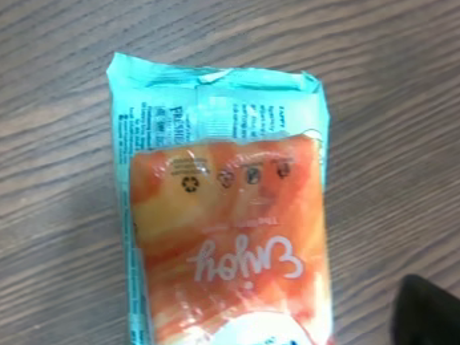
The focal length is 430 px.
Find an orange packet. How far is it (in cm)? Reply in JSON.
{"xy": [228, 195], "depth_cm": 11.5}
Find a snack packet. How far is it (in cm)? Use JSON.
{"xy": [182, 106], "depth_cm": 14.3}
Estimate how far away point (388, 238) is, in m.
0.255
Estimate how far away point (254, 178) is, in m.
0.116
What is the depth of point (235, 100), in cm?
14.3
